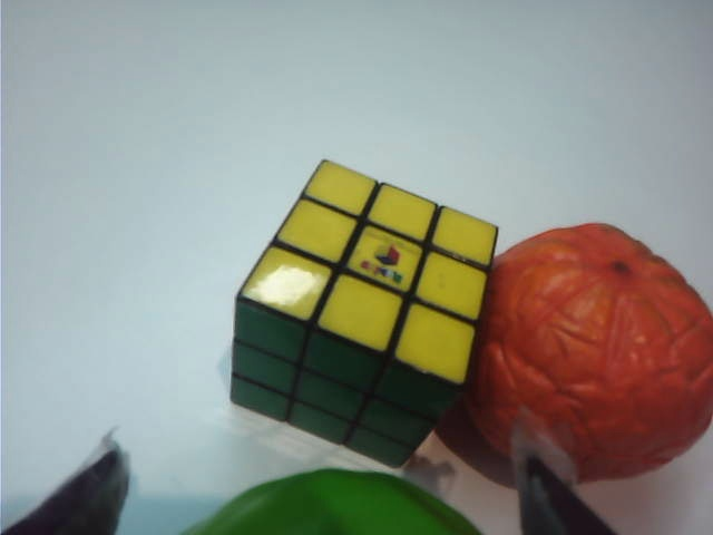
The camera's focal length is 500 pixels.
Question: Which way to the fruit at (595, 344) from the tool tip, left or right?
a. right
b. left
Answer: a

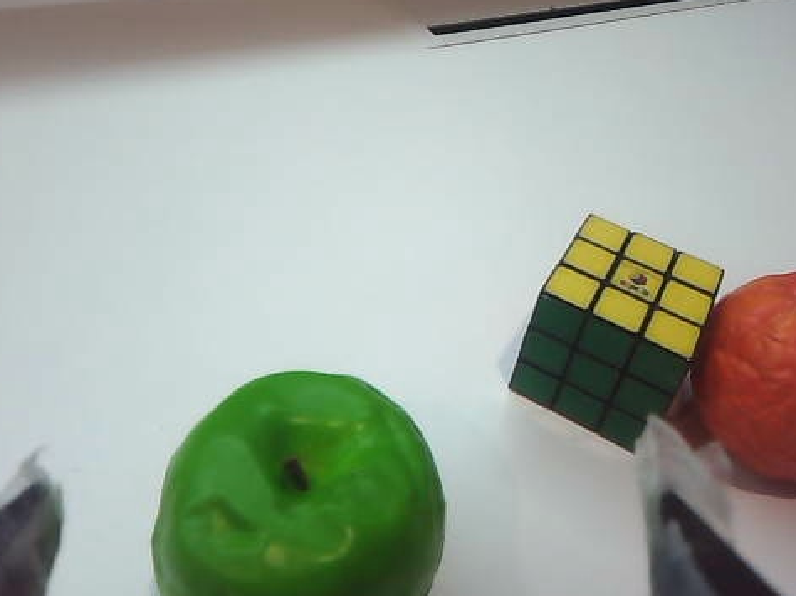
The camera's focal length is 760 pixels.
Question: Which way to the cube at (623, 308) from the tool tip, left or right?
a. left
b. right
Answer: b

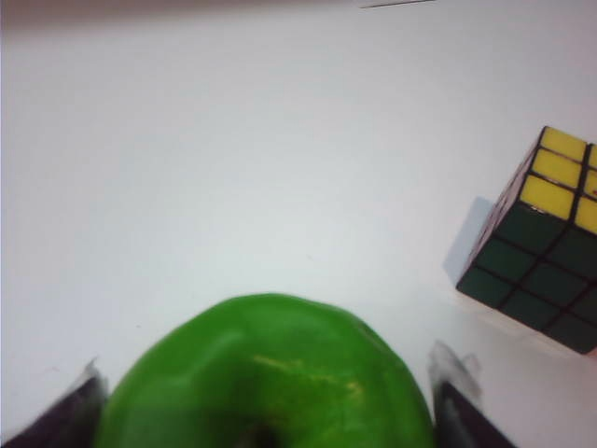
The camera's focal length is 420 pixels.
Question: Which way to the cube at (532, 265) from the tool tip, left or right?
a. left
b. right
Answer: b

